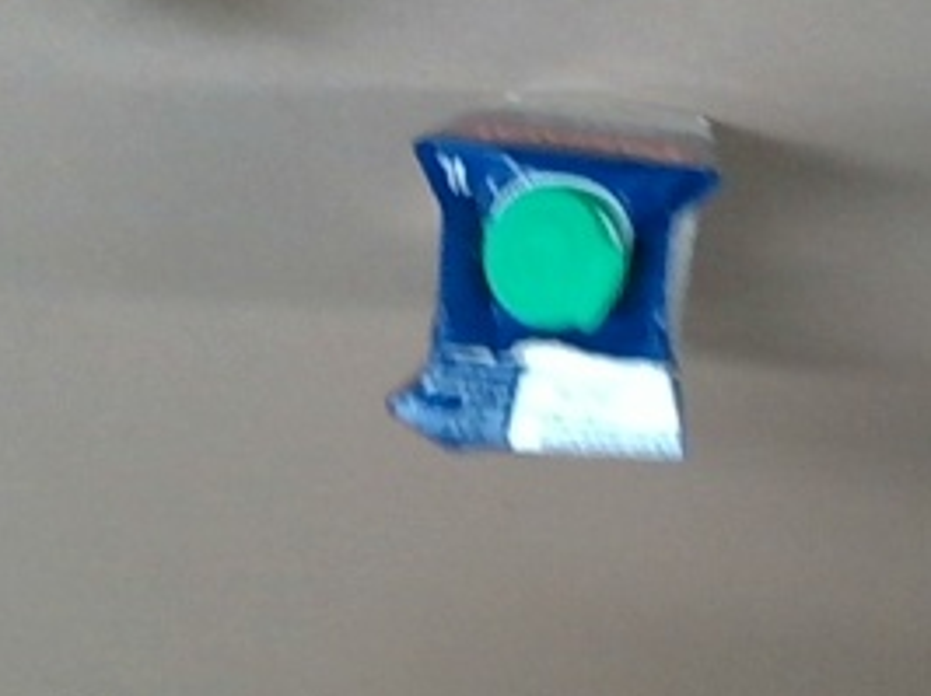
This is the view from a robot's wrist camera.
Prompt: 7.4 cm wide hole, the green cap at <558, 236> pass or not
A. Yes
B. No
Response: A.

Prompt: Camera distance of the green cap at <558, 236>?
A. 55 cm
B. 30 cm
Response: B.

